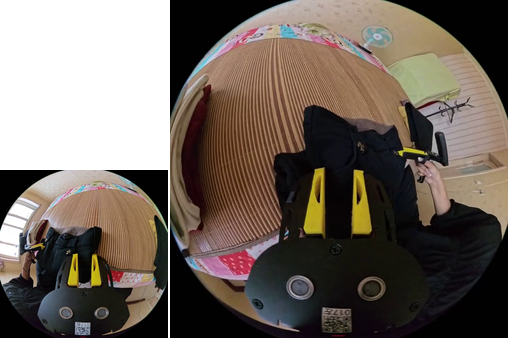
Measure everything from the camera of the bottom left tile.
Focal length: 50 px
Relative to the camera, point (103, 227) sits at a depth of 15.9 cm.
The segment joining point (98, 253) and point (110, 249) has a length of 4.1 cm.
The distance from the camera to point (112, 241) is 14.2 cm.
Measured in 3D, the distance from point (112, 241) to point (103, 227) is 6.7 cm.
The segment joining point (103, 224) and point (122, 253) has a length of 12.5 cm.
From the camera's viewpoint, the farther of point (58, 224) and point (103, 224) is point (58, 224).
